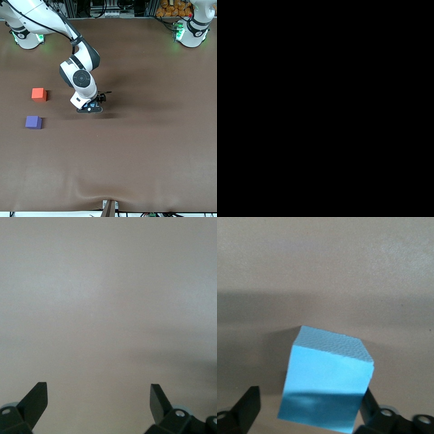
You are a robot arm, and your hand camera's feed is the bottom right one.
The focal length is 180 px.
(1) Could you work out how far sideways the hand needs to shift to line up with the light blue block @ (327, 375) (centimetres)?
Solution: 1.5 centimetres right.
